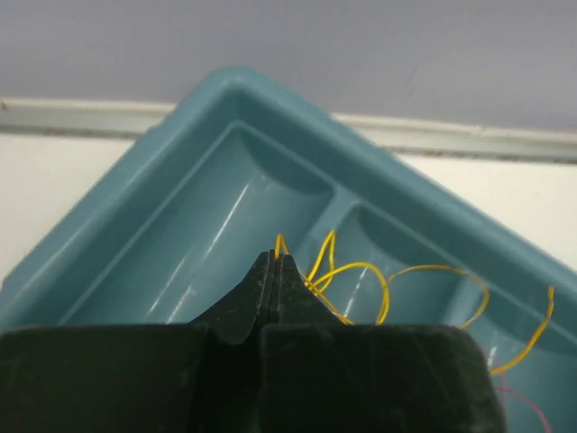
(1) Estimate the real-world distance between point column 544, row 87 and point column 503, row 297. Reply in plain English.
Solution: Straight-line distance, point column 544, row 87 to point column 503, row 297: 0.210 meters.
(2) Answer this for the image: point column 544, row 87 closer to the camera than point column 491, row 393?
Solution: No.
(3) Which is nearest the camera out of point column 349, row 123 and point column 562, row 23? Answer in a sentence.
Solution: Depth-wise, of point column 349, row 123 and point column 562, row 23, the nearer is point column 562, row 23.
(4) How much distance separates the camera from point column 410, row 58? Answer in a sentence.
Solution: The distance from the camera to point column 410, row 58 is 0.299 meters.
